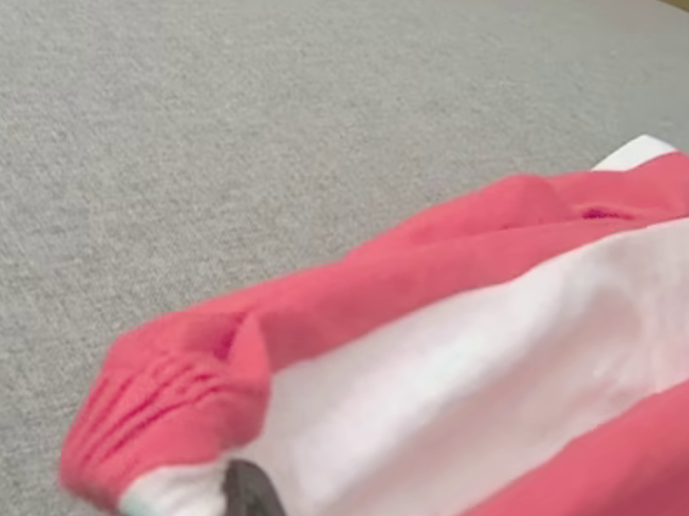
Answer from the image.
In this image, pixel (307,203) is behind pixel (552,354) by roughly 79 millimetres.
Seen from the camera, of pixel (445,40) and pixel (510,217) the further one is pixel (445,40).
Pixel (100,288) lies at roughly 185 millimetres from the camera.
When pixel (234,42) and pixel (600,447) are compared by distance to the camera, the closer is pixel (600,447).
